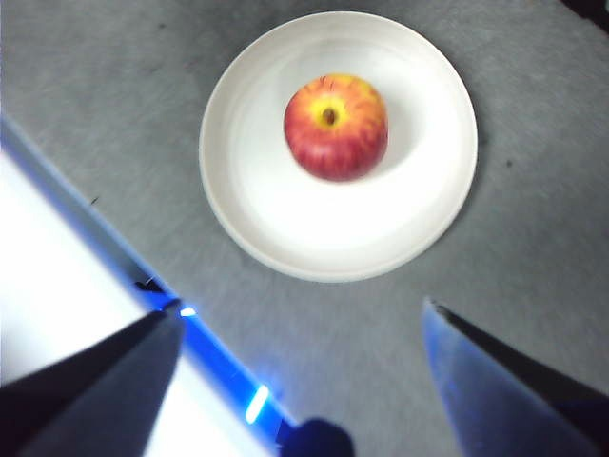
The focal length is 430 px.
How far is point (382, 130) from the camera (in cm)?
27.2
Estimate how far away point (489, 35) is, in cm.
32.8
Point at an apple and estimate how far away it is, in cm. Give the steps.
Pixel: (334, 128)
Edge pixels: (335, 73), (335, 181)
Apparent size = 181 − 73 = 108 px
Physical size ≈ 6.8 cm
Depth = focal length × physical size ÷ apparent size = 430 × 6.8 ÷ 108 = 27.1 cm
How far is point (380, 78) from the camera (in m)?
0.33
